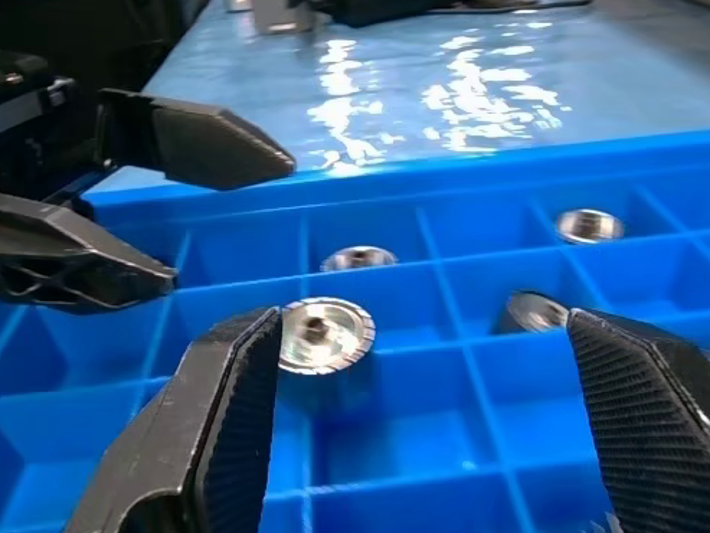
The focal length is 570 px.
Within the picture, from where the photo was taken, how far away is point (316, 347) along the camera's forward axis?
6.74 inches

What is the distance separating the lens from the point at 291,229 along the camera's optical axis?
258mm

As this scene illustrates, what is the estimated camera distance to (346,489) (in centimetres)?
15.2

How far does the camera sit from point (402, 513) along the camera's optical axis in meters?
0.157

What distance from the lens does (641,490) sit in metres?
0.076

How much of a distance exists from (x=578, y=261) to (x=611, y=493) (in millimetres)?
149

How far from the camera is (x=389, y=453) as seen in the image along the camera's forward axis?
18.9 centimetres

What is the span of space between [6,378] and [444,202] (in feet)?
0.617

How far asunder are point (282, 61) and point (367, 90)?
174mm

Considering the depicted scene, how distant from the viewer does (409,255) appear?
0.873 ft

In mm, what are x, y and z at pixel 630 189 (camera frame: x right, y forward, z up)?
(128, 261, 36)

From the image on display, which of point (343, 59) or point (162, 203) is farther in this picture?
point (343, 59)

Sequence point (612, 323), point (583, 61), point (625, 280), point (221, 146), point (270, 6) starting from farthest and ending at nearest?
1. point (270, 6)
2. point (583, 61)
3. point (625, 280)
4. point (221, 146)
5. point (612, 323)

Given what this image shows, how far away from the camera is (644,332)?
8.6 cm

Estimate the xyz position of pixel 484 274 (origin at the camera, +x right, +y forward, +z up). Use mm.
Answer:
(52, 227, -3)

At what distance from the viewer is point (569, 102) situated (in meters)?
0.466

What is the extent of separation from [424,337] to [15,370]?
15.5cm

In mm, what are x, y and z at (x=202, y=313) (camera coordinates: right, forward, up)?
(-61, 226, -19)

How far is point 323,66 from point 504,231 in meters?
0.424

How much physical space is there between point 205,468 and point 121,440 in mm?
12

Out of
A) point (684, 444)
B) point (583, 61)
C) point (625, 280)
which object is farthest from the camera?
point (583, 61)

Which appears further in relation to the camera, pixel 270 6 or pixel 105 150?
pixel 270 6

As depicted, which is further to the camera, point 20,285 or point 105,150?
point 105,150
